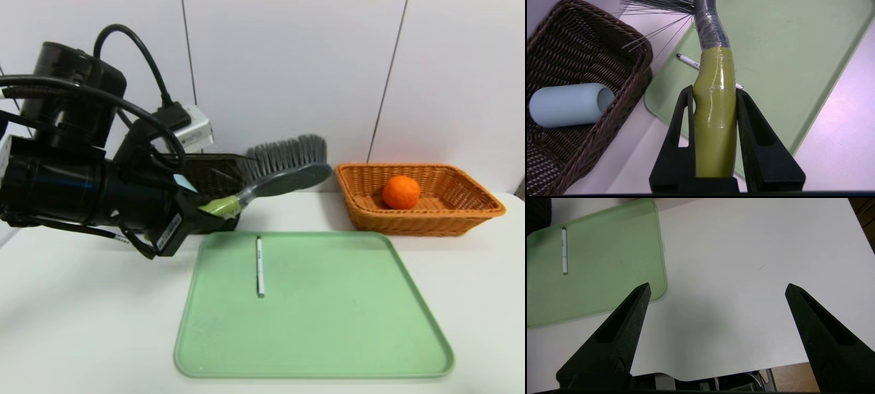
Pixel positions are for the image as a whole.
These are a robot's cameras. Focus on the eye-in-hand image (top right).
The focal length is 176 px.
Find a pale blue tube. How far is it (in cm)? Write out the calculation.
Location: (567, 109)
Edge pixels: (570, 85), (573, 125)
Size in pixels = √((573 − 570)² + (125 − 85)²) = 40 px
Physical size ≈ 6.7 cm
Depth = focal length × physical size ÷ size in pixels = 176 × 6.7 ÷ 40 = 29.5 cm
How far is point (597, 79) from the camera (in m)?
0.350
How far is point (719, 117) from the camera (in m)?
0.096
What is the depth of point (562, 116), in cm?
27.3
